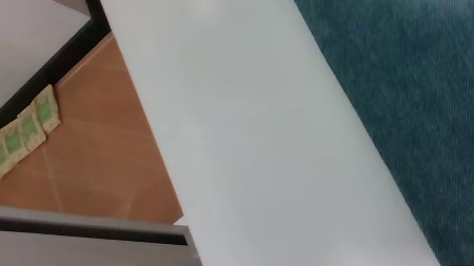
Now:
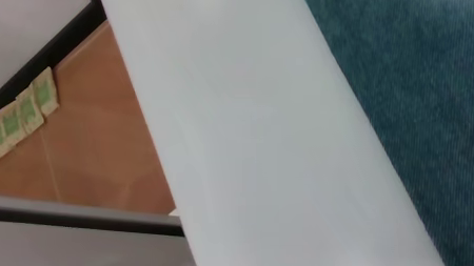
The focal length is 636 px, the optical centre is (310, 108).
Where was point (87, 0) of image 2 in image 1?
[87, 17]
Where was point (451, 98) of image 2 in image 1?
[432, 91]
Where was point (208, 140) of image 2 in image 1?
[207, 139]
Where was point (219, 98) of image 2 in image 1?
[217, 99]
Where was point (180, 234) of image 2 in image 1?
[183, 243]
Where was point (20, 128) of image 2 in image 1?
[22, 146]
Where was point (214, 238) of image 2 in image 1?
[214, 230]
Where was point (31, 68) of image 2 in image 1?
[31, 86]
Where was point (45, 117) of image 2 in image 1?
[47, 134]
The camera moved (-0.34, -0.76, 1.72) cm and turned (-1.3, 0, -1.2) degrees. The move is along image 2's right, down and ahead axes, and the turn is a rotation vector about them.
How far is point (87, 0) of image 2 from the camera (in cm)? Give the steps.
Same point in image 1: (87, 17)
Lens distortion: small
Without the rotation = (87, 17) rotated by (1.3, 0, 1.2) degrees = (88, -2)
Shift in y = -2 − 0 = -2 px, too small to triangulate
Depth by eye ≈ 142.2 cm
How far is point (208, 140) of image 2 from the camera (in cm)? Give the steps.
Same point in image 1: (207, 139)
Lens distortion: small
Without the rotation = (207, 139) rotated by (1.3, 0, 1.2) degrees = (207, 122)
Shift in y = 122 − 140 = -18 px
Pixels from centre = 122 − 108 = 14 px
Depth = (focal length × move down − pixels from centre × move ahead) / shift = (636 × (-0.76) − 14 × 1.72) / (-18) = (-483.36 − 24.08) / (-18) = -507.44 / (-18) = 28.2 cm
